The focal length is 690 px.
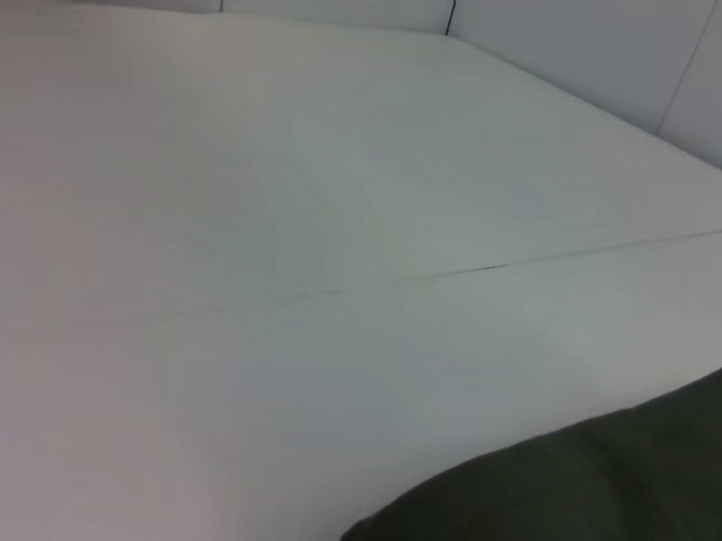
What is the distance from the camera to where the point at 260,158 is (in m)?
0.504

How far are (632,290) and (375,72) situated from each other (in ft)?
1.453

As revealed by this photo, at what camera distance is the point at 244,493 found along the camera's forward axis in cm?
24.4

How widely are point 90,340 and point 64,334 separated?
0.037ft

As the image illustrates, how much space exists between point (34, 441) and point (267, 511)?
0.281ft

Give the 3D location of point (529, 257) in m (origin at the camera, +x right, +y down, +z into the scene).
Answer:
(0.118, -0.012, 0.465)

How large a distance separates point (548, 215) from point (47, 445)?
40.6 cm

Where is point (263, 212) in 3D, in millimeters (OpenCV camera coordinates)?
(-57, -40, 433)

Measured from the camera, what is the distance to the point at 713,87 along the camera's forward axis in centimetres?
78.0

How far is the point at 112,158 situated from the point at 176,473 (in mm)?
269

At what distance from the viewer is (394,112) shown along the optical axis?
0.679 m

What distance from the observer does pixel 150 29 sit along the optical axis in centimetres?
73.1

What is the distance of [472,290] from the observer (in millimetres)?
408

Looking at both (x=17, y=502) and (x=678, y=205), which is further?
(x=678, y=205)

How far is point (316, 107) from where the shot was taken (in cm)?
63.5

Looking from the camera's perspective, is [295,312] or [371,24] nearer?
[295,312]

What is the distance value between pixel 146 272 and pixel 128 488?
0.451 feet

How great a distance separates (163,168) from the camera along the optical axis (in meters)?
0.453

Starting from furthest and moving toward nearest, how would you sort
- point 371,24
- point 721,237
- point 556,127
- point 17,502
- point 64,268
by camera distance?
point 371,24, point 556,127, point 721,237, point 64,268, point 17,502

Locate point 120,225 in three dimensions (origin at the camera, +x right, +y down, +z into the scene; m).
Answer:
(-0.128, -0.027, 0.380)

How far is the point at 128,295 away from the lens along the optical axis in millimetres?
327

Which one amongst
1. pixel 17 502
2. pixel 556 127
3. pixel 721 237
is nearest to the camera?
pixel 17 502

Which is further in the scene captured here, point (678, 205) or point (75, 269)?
point (678, 205)
